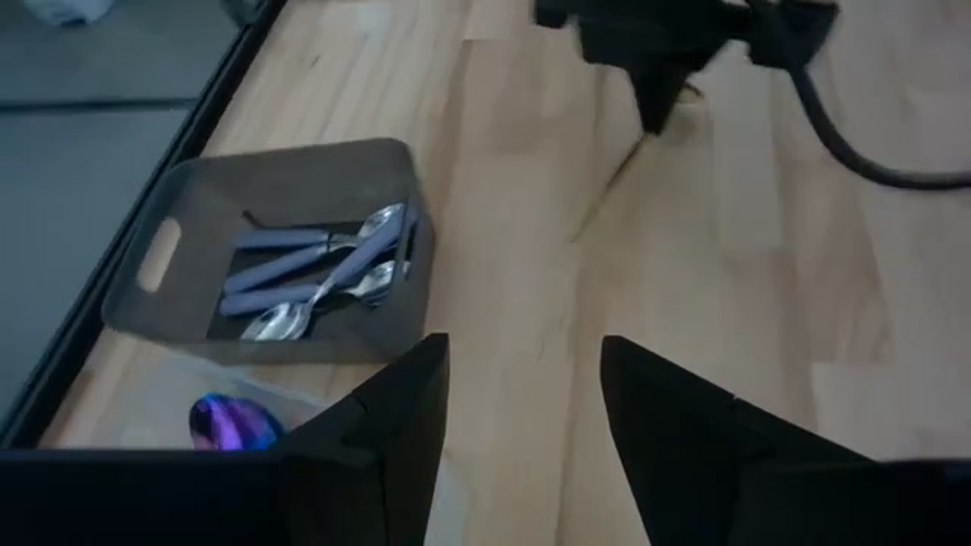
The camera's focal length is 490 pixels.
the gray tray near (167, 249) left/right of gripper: left
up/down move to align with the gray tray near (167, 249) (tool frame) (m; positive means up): -0.05
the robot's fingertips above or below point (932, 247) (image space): below
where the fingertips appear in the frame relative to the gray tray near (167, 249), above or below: below
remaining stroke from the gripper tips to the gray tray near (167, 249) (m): 0.26
